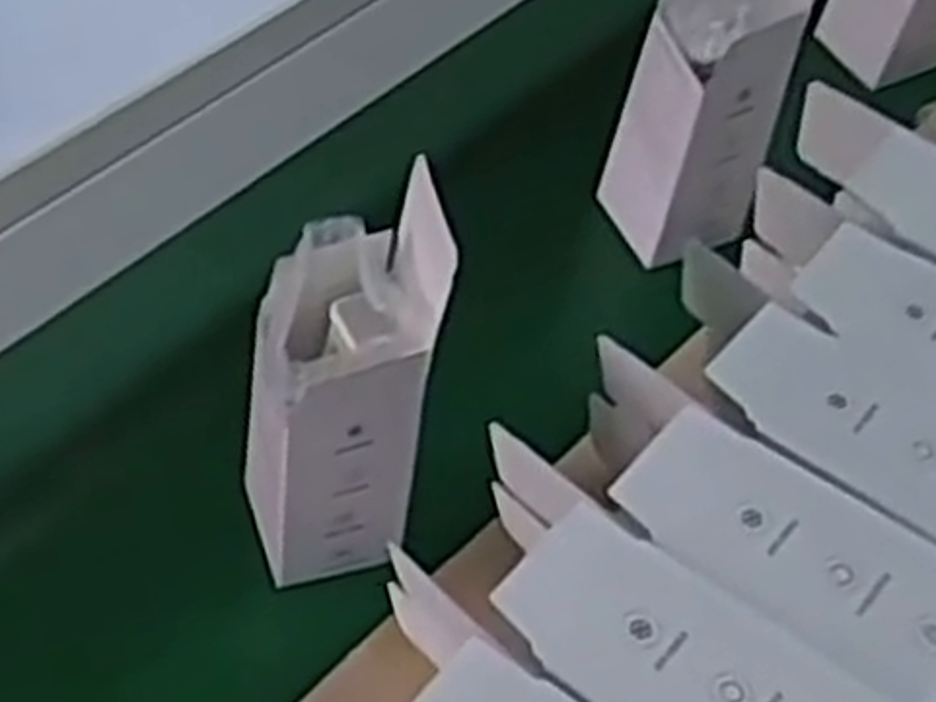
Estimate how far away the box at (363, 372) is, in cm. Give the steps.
Endpoints: (417, 157), (333, 578)
Real span: about 21.5 cm
Apparent span = sqrt((417 - 333)^2 + (578 - 157)^2) = 429 px
Focal length: about 1440 px
Depth = focal length * real span / apparent span = 1440 * 21.5 / 429 = 72.2 cm
